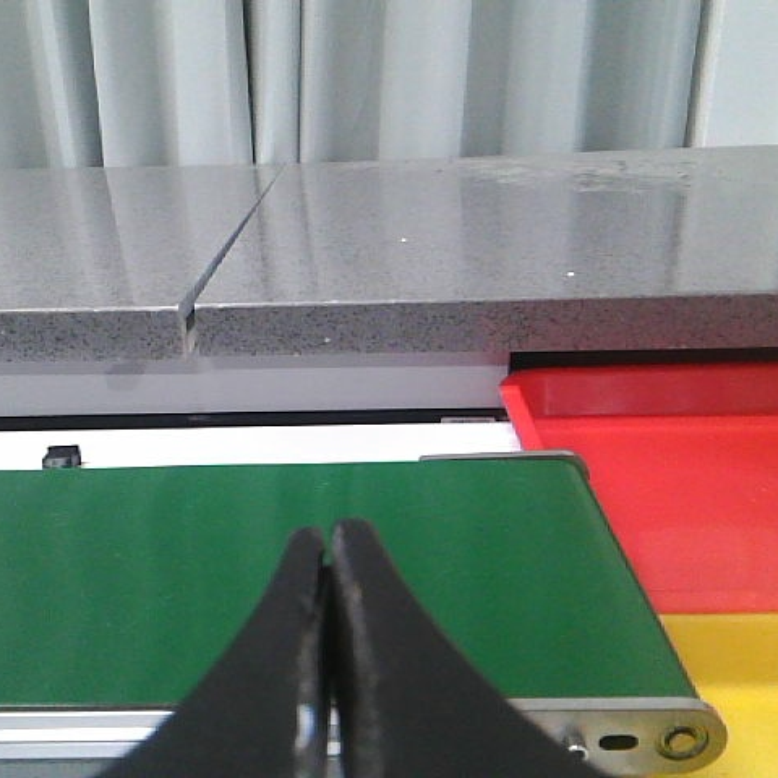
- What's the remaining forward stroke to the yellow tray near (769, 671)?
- 17.5 cm
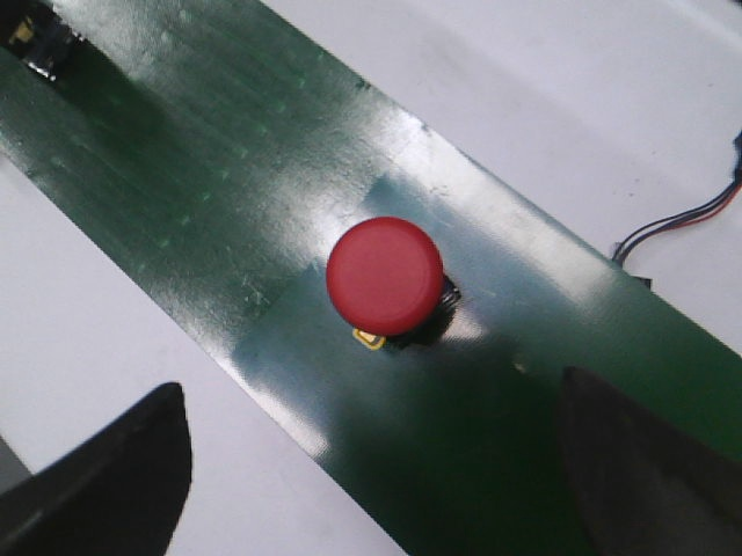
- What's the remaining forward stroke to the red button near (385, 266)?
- 5.6 cm
